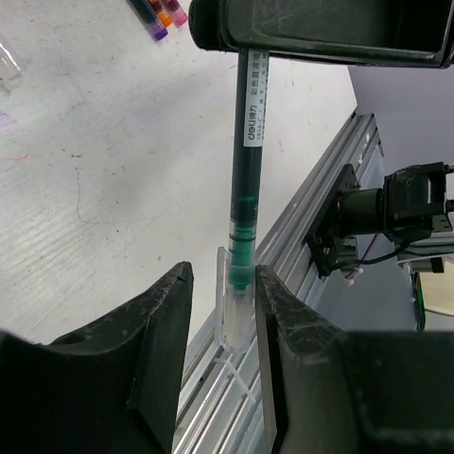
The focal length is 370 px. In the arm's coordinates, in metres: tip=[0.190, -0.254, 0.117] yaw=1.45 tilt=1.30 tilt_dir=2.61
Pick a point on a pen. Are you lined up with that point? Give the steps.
Pen: pixel (155, 23)
Going straight down, the gripper lands at: (75, 280)
Offset right in the image ≈ 0.035 m
Offset up in the image ≈ 0.185 m
Image right, in the arm's axes = (cos(yaw), sin(yaw)) = (cos(1.45), sin(1.45)) = (0.121, 0.993)
Image up, in the arm's axes = (-sin(yaw), cos(yaw)) = (-0.993, 0.121)
Move = offset right × image right + offset up × image up = 0.035 × (0.121, 0.993) + 0.185 × (-0.993, 0.121) = (-0.179, 0.057) m
Goal = tip + move = (0.190, -0.254) + (-0.179, 0.057) = (0.011, -0.197) m
Distance to move = √((-0.179)² + 0.057²) = 0.188 m
Lined up (within 0.02 m)? 0.188 ≥ 0.02, so no
